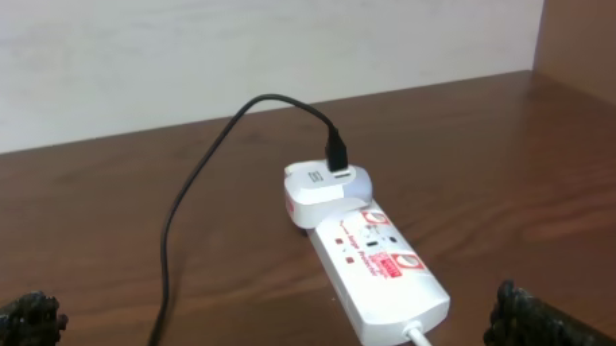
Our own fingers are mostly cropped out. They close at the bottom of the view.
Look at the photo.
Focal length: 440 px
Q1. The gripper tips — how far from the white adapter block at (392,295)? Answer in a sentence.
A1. The white adapter block at (392,295) lies roughly 8.3 inches from the fingertips.

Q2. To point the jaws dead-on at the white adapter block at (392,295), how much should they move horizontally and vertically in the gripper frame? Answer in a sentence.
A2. The alignment correction needed for the white adapter block at (392,295) in the gripper frame is 3.3 inches right and 4.7 inches down.

